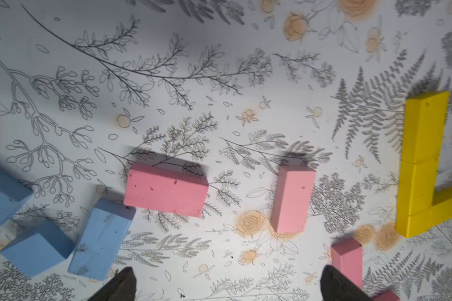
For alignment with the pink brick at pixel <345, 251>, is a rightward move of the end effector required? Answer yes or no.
Yes
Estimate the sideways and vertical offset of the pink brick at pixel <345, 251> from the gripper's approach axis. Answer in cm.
It's 13.3 centimetres to the right and 8.4 centimetres down in the gripper's frame.
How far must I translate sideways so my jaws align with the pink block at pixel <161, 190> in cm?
That's 4.9 centimetres to the left.
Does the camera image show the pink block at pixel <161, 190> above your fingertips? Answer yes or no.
Yes.
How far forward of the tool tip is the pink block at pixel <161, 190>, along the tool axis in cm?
Around 6.1 centimetres to go.
